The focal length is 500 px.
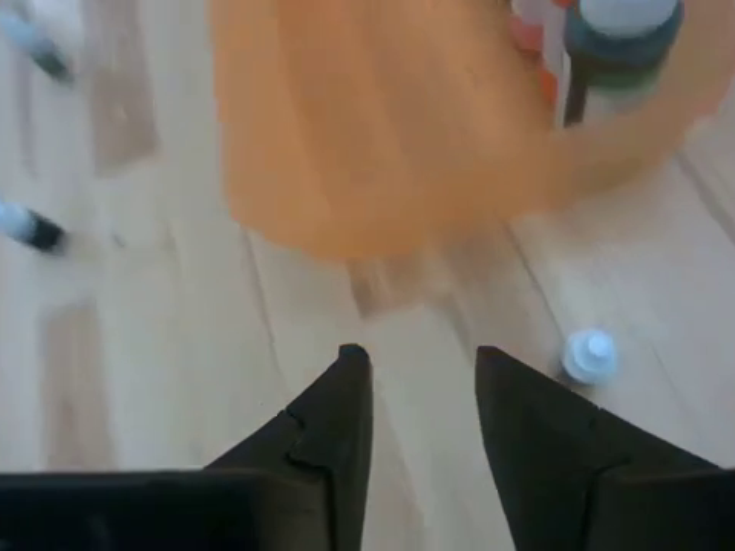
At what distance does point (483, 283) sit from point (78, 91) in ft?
0.980

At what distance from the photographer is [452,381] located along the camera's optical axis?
0.208 m

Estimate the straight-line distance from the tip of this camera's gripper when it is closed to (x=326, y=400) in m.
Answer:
0.036

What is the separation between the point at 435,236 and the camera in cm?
23.1

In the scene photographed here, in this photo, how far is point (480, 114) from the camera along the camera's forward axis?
0.806ft

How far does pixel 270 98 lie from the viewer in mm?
287

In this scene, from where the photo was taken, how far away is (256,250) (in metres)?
0.256

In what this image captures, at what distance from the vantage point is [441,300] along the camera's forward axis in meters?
0.221

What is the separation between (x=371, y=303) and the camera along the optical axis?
0.229 meters

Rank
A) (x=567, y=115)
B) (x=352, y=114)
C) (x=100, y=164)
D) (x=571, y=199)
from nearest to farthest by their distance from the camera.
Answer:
1. (x=567, y=115)
2. (x=571, y=199)
3. (x=352, y=114)
4. (x=100, y=164)

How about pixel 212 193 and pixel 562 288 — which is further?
pixel 212 193

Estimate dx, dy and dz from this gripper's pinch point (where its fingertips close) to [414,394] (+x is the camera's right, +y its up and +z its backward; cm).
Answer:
(0.7, -3.1, -10.2)

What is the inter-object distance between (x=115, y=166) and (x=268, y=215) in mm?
115

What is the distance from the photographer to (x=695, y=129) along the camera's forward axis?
0.215 metres

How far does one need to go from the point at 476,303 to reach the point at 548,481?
0.149 m

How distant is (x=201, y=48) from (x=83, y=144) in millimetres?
96

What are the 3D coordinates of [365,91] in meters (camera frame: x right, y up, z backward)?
(-0.001, 0.100, -0.270)

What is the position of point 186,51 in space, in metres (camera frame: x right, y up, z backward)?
(-0.116, 0.143, -0.319)

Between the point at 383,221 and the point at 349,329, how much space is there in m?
0.055

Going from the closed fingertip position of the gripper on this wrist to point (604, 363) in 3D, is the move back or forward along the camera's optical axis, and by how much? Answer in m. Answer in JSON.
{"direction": "forward", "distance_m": 0.050}

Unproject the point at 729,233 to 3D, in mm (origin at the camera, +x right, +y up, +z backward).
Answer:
(147, 17, -198)

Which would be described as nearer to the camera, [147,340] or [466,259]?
[466,259]

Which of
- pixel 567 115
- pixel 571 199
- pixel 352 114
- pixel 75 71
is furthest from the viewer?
pixel 75 71

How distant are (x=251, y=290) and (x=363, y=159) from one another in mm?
87

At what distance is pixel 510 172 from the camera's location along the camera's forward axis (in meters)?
0.231

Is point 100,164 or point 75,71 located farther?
point 75,71

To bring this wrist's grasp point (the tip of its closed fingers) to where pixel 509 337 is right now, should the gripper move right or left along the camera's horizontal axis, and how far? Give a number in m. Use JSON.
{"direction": "right", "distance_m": 0.047}
